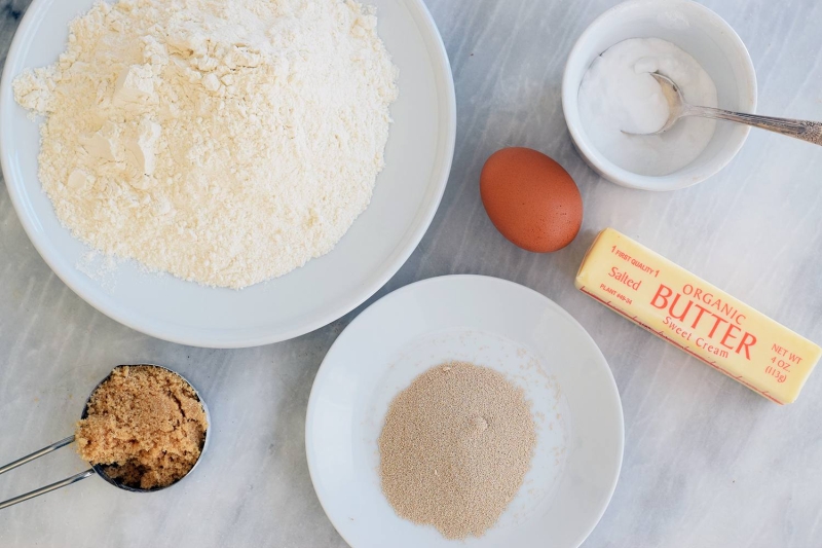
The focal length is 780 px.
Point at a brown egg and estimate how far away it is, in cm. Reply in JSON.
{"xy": [531, 199], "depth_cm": 37.2}
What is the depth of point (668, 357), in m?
0.418
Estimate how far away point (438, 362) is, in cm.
40.8
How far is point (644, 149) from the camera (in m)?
0.377
